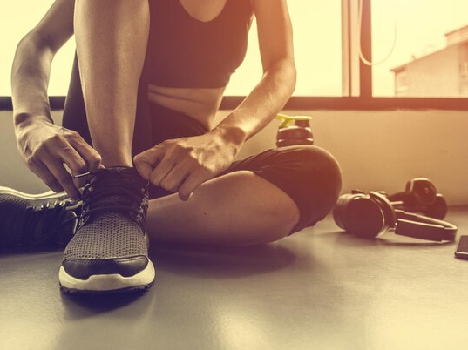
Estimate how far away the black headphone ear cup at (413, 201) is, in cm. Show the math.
Edge pixels: (387, 195), (447, 211)
True size ≈ 20.4 cm
Size in the image = sqrt((447 - 387)^2 + (211 - 195)^2) = 62 px
Focal length ≈ 450 px
Depth = focal length * true size / size in the image = 450 * 20.4 / 62 = 148.1 cm
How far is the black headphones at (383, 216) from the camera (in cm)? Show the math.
Edge pixels: (334, 221), (456, 226)
True size ≈ 31.1 cm
Size in the image = sqrt((456 - 334)^2 + (226 - 221)^2) = 122 px
Depth = focal length * true size / size in the image = 450 * 31.1 / 122 = 114.7 cm
